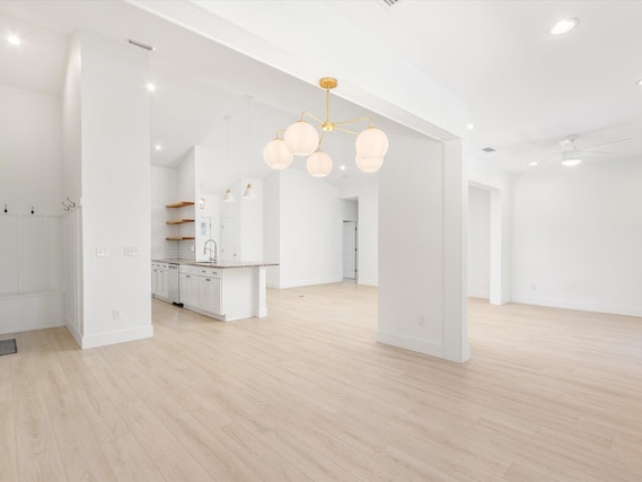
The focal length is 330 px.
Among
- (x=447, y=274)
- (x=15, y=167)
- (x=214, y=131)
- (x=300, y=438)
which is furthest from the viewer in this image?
(x=214, y=131)

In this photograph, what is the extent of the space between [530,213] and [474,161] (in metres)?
2.25

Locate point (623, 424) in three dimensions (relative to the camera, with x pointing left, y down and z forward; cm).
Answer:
(-231, 140, 240)

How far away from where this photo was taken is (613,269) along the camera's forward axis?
6.22m

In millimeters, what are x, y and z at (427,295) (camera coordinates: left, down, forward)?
(-1300, 660, 3965)

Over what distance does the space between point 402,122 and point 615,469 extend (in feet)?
10.1

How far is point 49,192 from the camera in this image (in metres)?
5.73

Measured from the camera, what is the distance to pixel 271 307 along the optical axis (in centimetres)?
696

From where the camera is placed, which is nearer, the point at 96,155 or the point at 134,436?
the point at 134,436

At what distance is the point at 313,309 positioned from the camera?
6672mm

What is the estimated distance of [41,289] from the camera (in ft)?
18.3

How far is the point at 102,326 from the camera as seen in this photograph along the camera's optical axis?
433 cm

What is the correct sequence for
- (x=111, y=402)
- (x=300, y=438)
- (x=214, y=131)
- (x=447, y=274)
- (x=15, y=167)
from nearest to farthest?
(x=300, y=438) < (x=111, y=402) < (x=447, y=274) < (x=15, y=167) < (x=214, y=131)

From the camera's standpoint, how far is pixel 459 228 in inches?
145

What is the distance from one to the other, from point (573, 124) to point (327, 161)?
3.76 meters

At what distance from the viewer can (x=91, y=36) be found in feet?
13.7

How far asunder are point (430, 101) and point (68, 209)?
5.18 meters

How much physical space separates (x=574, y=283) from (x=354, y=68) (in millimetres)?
6925

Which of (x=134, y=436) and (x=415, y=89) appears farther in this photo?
(x=415, y=89)

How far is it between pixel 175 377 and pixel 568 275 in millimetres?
7530

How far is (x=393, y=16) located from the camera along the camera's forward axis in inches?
95.7

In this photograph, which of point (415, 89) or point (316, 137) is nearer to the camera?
point (316, 137)

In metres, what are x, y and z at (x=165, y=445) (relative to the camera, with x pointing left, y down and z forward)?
(1.02, 1.34, 2.23)
